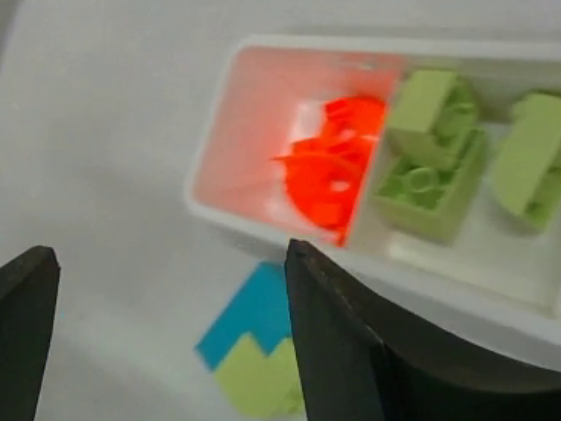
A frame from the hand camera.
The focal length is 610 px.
- What lateral offset separates the yellow-green block at pixel (x=261, y=383) from the gripper's fingertips in inches?
- The left-right offset of the yellow-green block at pixel (x=261, y=383) with respect to the end effector is 1.5 inches to the right.
- Along the approach direction, how far is the blue lego at pixel (x=258, y=311) past the fingertips in inches?
- The forward offset of the blue lego at pixel (x=258, y=311) from the gripper's fingertips along the gripper's axis is 2.5 inches.
- Which direction and how far sideways to align the fingertips with the blue lego at pixel (x=258, y=311) in inches?
- The left/right displacement of the blue lego at pixel (x=258, y=311) relative to the tool tip is 1.5 inches to the right.
- How far must I push the gripper forward so the fingertips line up with the yellow-green block at pixel (x=261, y=383) in inches?
- In the gripper's forward direction, the gap from the tips to the yellow-green block at pixel (x=261, y=383) measures 1.2 inches.
